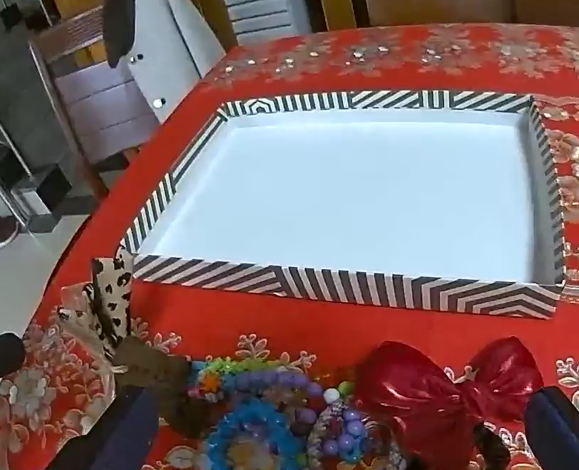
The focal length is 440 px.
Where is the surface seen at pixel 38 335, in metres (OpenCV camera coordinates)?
(-0.236, 0.088, 0.353)

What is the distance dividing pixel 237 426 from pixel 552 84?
1.594 ft

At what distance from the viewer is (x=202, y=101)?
595mm

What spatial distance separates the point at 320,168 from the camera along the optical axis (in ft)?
1.314

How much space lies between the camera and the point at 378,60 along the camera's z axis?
55.5cm

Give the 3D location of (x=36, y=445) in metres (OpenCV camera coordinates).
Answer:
(-0.202, 0.156, 0.271)

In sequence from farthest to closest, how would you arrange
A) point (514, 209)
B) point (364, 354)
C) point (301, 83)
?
point (301, 83) > point (514, 209) > point (364, 354)

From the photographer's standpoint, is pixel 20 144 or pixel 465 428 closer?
pixel 465 428

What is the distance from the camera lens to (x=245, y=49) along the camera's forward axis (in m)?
0.715

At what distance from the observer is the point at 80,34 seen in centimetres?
90.1

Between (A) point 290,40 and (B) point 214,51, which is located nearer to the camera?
(A) point 290,40

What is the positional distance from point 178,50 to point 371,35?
47.4cm

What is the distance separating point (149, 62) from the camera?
925 millimetres

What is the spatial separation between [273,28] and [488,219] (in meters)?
1.053

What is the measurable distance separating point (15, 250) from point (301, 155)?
2.107m

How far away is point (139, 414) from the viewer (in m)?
0.098

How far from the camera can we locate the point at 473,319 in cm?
25.6

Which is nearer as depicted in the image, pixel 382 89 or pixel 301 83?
pixel 382 89

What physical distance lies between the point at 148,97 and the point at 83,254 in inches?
26.32

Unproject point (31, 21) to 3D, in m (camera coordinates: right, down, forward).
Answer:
(-2.047, -1.685, 2.706)

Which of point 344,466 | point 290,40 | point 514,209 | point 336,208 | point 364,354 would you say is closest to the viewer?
point 344,466

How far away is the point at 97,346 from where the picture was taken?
0.241 metres

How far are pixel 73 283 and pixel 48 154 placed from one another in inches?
85.75
